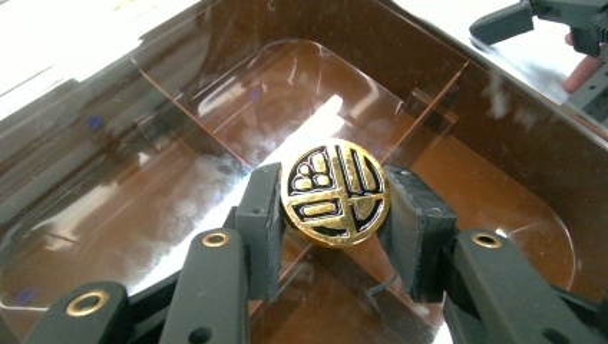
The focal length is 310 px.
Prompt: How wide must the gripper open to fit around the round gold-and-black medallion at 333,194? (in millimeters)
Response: Maybe 31 millimeters.

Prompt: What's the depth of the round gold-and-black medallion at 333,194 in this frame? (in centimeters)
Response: Close to 8.5 centimeters.

